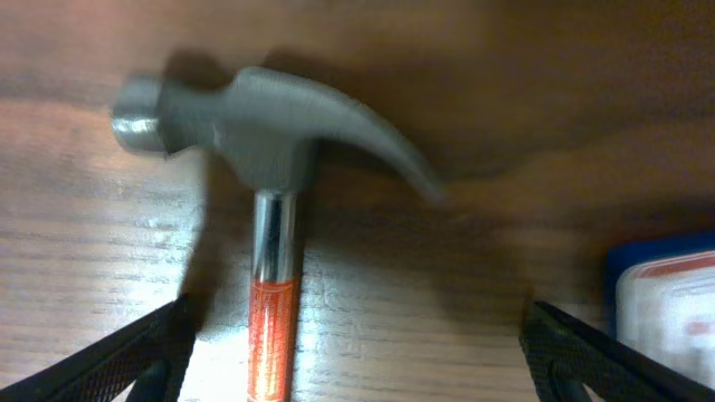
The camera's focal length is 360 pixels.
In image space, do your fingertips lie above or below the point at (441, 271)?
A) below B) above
A) below
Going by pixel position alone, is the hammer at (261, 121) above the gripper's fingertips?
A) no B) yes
B) yes
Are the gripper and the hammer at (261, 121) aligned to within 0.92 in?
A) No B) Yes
A) No
